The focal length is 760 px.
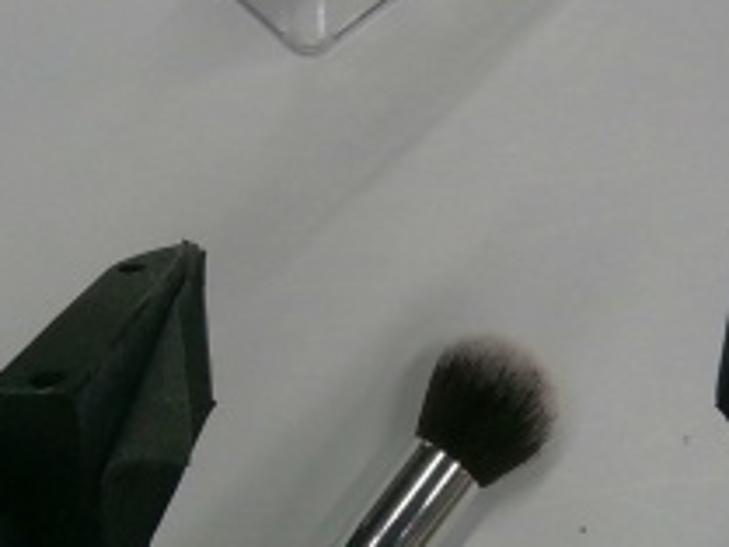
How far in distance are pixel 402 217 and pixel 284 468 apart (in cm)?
7.9

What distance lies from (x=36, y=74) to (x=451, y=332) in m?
0.149

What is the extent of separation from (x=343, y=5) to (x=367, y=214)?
6.8 centimetres

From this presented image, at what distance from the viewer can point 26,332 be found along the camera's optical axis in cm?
20.6

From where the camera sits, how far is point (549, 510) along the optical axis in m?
0.195

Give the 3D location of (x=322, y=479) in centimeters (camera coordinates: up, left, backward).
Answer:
(-5.3, 1.1, -19.6)

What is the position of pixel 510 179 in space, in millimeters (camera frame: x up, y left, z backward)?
(29, -45, -231)

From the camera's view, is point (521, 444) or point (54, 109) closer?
point (521, 444)

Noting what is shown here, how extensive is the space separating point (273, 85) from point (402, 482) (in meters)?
0.129

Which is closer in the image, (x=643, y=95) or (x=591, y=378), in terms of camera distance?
(x=591, y=378)

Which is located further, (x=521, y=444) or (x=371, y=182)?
(x=371, y=182)

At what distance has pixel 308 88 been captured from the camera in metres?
0.239

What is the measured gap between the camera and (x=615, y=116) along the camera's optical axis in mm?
241

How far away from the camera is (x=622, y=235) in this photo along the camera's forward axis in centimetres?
22.6

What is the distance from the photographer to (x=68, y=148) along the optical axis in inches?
8.91

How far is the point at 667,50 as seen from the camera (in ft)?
0.828

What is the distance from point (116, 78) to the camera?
0.776 feet

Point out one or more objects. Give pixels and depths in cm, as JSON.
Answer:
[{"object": "brush", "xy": [420, 510], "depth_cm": 17.7}]
